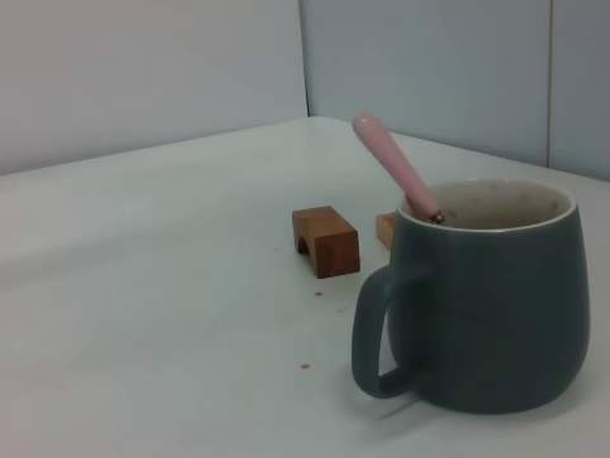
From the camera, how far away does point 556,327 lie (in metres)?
0.32

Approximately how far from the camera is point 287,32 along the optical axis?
96.8cm

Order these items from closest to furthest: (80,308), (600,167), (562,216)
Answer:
(562,216), (80,308), (600,167)

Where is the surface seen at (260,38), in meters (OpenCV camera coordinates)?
(-0.055, -0.236, 0.953)

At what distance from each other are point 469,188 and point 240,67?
62.7cm

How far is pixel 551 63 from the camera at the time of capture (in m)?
0.67

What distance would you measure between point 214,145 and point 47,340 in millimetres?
480

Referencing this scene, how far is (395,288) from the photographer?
32.5 cm

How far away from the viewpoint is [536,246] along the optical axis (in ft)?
1.02

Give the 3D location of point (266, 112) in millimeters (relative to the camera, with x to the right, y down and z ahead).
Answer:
(-49, -149, 986)

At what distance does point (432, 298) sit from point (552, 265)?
0.05 m

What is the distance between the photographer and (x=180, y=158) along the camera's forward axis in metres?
0.86

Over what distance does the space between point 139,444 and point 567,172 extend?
1.599ft

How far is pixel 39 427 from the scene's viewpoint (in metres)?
0.36

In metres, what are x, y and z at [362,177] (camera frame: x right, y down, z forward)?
(0.055, -0.050, 0.729)

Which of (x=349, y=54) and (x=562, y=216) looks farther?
(x=349, y=54)

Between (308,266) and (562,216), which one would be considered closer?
(562,216)

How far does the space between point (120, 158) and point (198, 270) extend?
1.253ft

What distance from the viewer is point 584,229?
21.71 inches

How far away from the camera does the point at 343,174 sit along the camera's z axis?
73.9 cm

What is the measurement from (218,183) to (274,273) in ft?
0.80

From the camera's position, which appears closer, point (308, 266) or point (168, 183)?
point (308, 266)

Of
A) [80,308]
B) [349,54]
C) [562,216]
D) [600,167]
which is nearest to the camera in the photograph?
[562,216]
